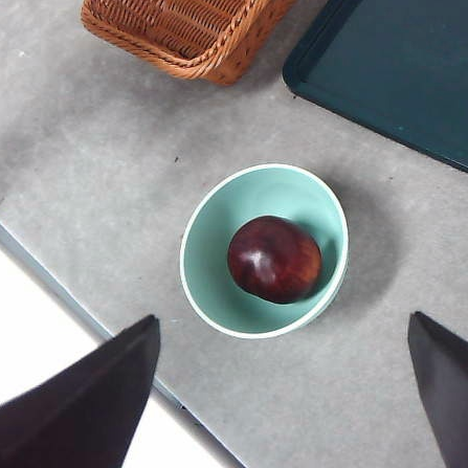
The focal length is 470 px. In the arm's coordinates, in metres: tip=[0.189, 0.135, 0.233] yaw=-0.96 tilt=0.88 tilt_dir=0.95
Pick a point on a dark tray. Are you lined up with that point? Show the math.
Dark tray: pixel (464, 70)
Where the gripper would land if it went straight down: (407, 396)
Offset right in the image ~ 0.069 m
Offset up in the image ~ 0.230 m
Image right, in the arm's axes = (cos(yaw), sin(yaw)) = (cos(-0.96), sin(-0.96)) = (0.574, -0.819)
Image up, in the arm's axes = (-sin(yaw), cos(yaw)) = (0.819, 0.574)
Move = offset right * image right + offset up * image up = 0.069 * (0.574, -0.819) + 0.230 * (0.819, 0.574) = (0.228, 0.076) m
Target = tip + move = (0.189, 0.135) + (0.228, 0.076) = (0.417, 0.211) m
Length of the move = sqrt(0.228**2 + 0.076**2) = 0.240 m
Lined up (within 0.02 m)? 0.240 >= 0.02, so no
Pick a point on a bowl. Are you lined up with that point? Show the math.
Bowl: pixel (210, 240)
Where the gripper would land if it went straight down: (407, 396)
Offset right in the image ~ -0.130 m
Offset up in the image ~ 0.111 m
Image right, in the arm's axes = (cos(yaw), sin(yaw)) = (cos(-0.96), sin(-0.96)) = (0.574, -0.819)
Image up, in the arm's axes = (-sin(yaw), cos(yaw)) = (0.819, 0.574)
Move = offset right * image right + offset up * image up = -0.130 * (0.574, -0.819) + 0.111 * (0.819, 0.574) = (0.016, 0.170) m
Target = tip + move = (0.189, 0.135) + (0.016, 0.170) = (0.205, 0.305) m
Length of the move = sqrt(0.016**2 + 0.170**2) = 0.171 m
Lined up (within 0.02 m)? 0.171 >= 0.02, so no
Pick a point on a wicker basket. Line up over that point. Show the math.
Wicker basket: pixel (186, 19)
Where the gripper would land if it went straight down: (407, 396)
Offset right in the image ~ -0.179 m
Offset up in the image ~ 0.362 m
Image right, in the arm's axes = (cos(yaw), sin(yaw)) = (cos(-0.96), sin(-0.96)) = (0.574, -0.819)
Image up, in the arm's axes = (-sin(yaw), cos(yaw)) = (0.819, 0.574)
Move = offset right * image right + offset up * image up = -0.179 * (0.574, -0.819) + 0.362 * (0.819, 0.574) = (0.194, 0.354) m
Target = tip + move = (0.189, 0.135) + (0.194, 0.354) = (0.383, 0.489) m
Length of the move = sqrt(0.194**2 + 0.354**2) = 0.404 m
Lined up already (within 0.02 m)? 0.404 >= 0.02, so no
